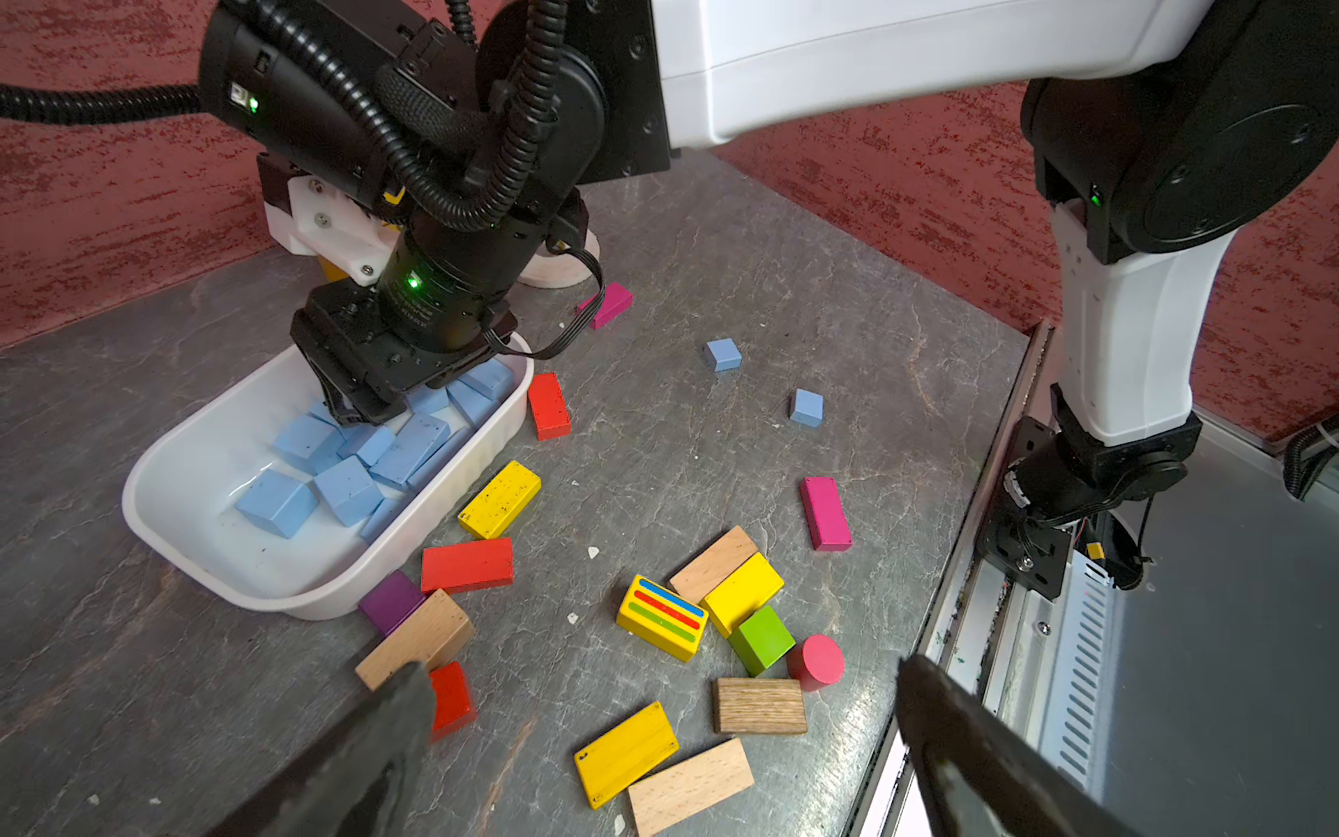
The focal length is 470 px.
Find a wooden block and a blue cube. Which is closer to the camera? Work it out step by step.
Wooden block: at (417, 637), depth ~ 29.1 cm
Blue cube: at (723, 354), depth ~ 49.7 cm
Compare the depths: 29.1 < 49.7
Closer: wooden block
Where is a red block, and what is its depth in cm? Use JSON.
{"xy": [451, 697], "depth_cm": 27.7}
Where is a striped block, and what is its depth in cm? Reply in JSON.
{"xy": [660, 617], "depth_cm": 32.1}
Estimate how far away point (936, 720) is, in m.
0.08
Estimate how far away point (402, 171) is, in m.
0.18
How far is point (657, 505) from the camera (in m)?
0.40
